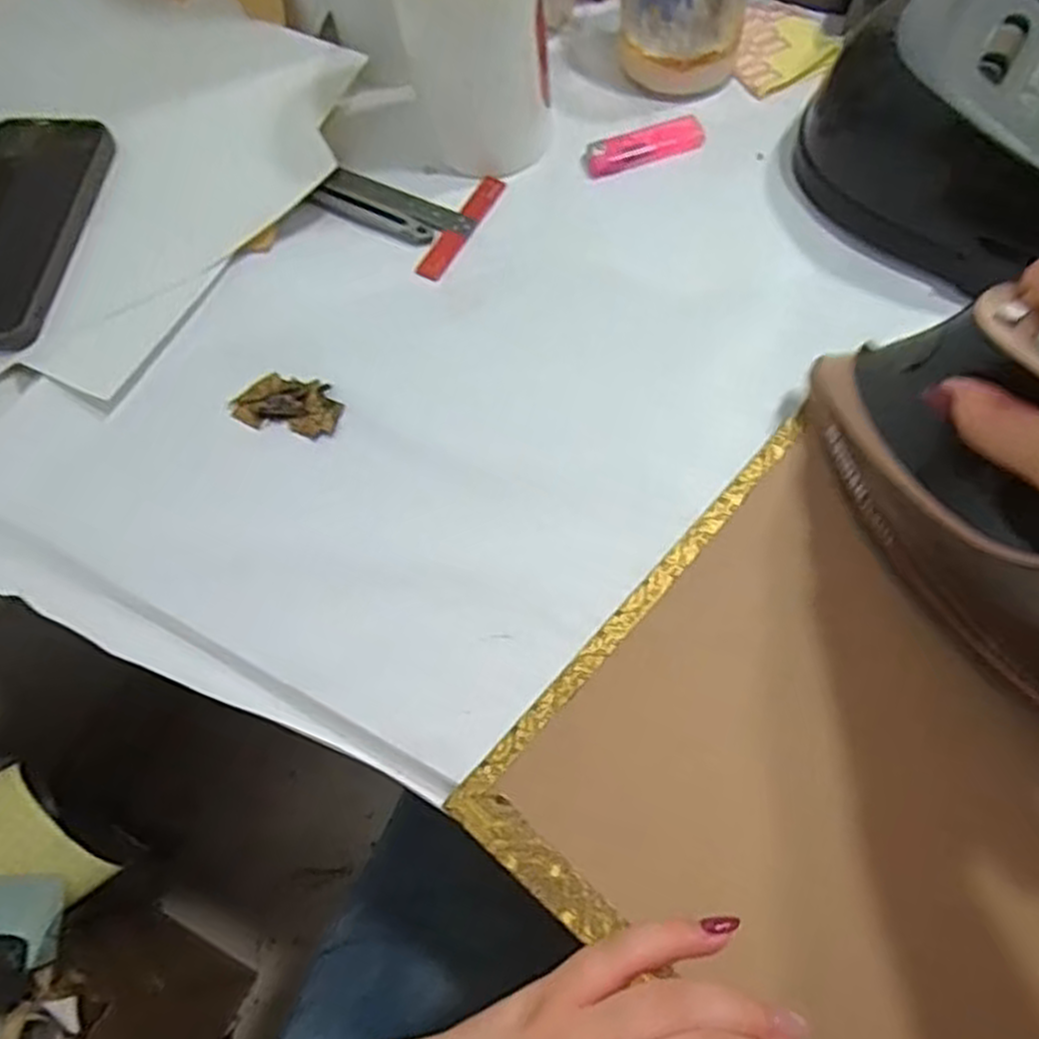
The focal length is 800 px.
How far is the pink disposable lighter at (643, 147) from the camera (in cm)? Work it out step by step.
Edges: (583, 166), (704, 129)
True size ~ 8.0 cm
Size in pixels = sqrt((704 - 583)**2 + (166 - 129)**2) = 127 px
Distance from the camera = focal length * true size / size in pixels = 800 * 8.0 / 127 = 50.4 cm
